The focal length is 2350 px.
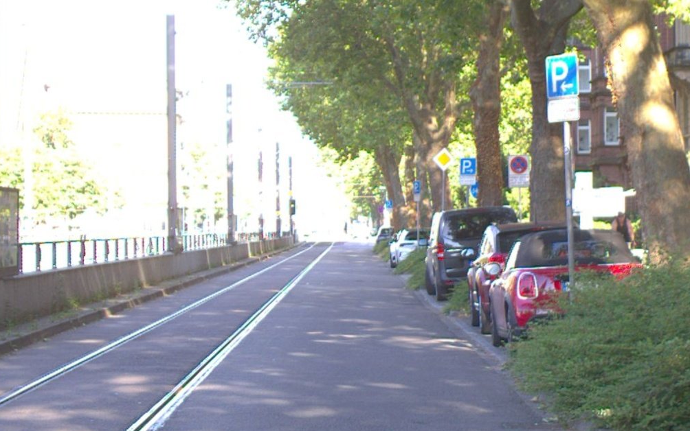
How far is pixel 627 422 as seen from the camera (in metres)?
15.7

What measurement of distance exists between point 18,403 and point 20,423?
2.47 metres

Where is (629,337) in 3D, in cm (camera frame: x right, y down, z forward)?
(209, 90, 1736)

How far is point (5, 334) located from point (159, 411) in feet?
36.3

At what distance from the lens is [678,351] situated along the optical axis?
51.2 ft

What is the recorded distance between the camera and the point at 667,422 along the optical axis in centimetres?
1558

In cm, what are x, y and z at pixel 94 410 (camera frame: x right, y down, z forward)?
(-194, 150, 1818)

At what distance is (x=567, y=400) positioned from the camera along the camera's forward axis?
17160 mm

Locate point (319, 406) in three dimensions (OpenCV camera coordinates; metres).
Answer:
(-0.21, 1.56, 19.23)

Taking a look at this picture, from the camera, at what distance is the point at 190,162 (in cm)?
6267

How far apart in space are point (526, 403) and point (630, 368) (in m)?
3.11

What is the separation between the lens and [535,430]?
56.5 feet

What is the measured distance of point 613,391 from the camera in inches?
650

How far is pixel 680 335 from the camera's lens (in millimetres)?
16352

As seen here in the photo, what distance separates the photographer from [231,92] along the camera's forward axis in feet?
206
